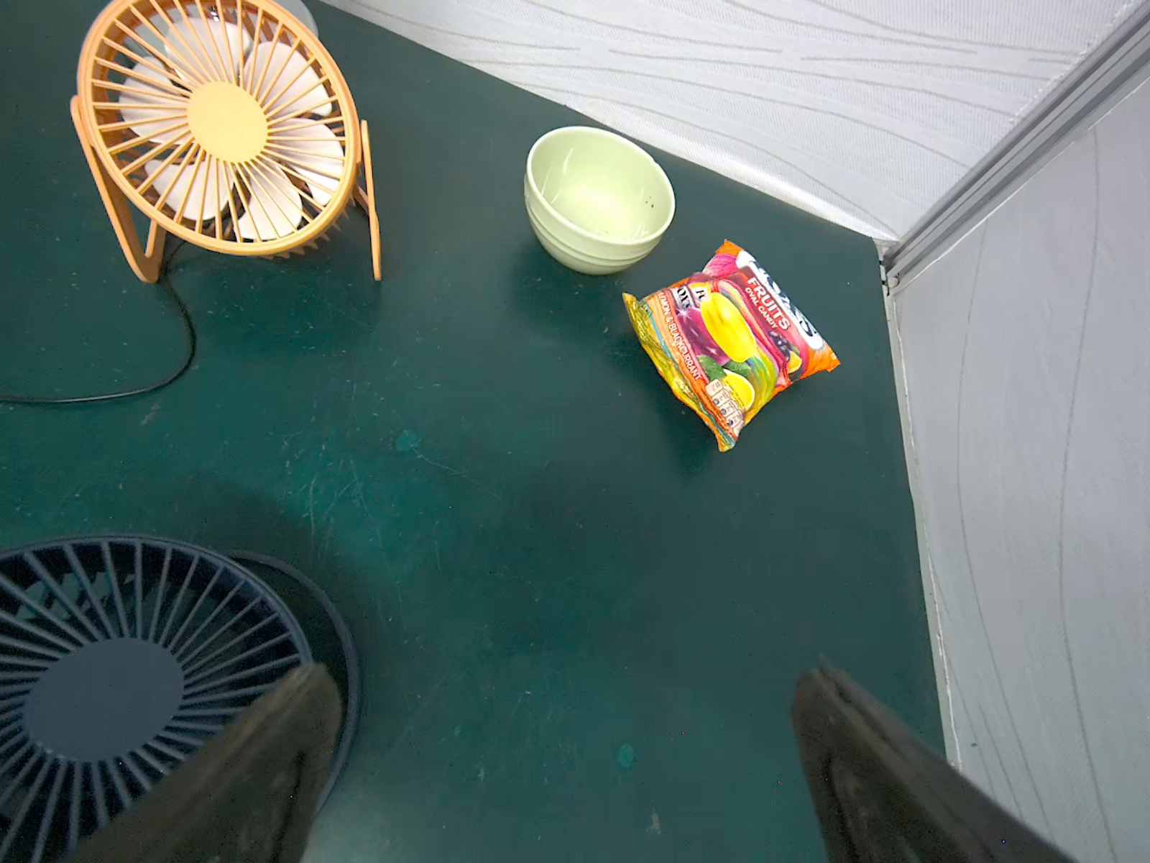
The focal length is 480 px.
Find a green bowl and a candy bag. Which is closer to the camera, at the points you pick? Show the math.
Green bowl: pixel (598, 197), depth ≈ 42.7 cm
Candy bag: pixel (731, 336), depth ≈ 36.1 cm
Depths: 36.1 < 42.7
Closer to the camera: candy bag
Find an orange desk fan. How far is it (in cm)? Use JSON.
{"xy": [217, 127], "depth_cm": 27.2}
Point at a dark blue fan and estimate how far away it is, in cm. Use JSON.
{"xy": [74, 672], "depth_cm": 15.3}
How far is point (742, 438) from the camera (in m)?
0.386
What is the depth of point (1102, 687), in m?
0.302
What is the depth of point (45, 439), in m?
0.263
